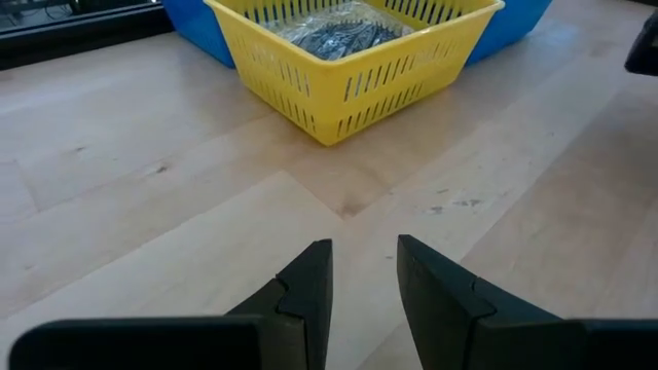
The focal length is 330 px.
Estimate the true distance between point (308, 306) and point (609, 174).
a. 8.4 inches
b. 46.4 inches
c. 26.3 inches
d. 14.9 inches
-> a
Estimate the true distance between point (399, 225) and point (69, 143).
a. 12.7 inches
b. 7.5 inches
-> b
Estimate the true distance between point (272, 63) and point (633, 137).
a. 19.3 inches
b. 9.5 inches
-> b
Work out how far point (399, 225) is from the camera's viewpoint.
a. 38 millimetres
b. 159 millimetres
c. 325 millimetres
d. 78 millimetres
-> b
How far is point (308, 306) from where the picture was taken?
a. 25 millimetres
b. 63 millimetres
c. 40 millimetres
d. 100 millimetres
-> b
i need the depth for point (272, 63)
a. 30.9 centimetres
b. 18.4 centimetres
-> b
